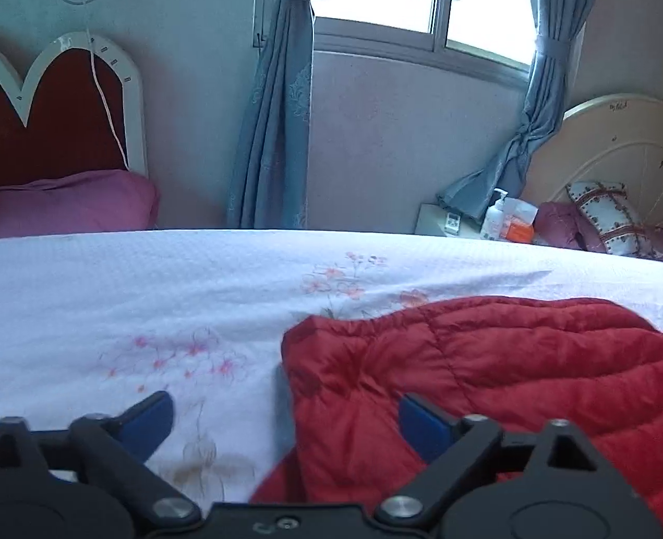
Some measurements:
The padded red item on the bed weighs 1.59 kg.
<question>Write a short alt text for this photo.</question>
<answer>A robot gripper over a bed in a bedroom, with a padded red item lying on a floral sheet.</answer>
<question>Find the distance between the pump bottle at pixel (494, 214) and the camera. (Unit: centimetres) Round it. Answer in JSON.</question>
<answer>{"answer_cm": 110}</answer>
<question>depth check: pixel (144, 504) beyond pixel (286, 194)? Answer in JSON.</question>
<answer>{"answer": false}</answer>
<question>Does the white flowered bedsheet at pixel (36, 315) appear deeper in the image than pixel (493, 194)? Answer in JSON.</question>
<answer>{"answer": false}</answer>
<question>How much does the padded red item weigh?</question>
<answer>1.59 kg</answer>
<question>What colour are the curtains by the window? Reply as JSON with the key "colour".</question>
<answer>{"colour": "blue"}</answer>
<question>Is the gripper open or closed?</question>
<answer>The gripper is open, with its two fingers spread apart.</answer>
